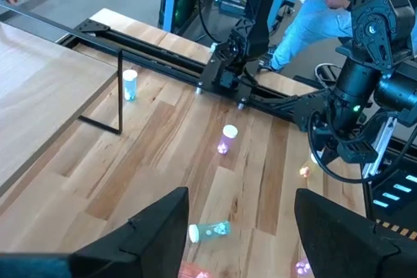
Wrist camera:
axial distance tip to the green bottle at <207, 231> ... 27.2 centimeters
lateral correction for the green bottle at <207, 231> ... left
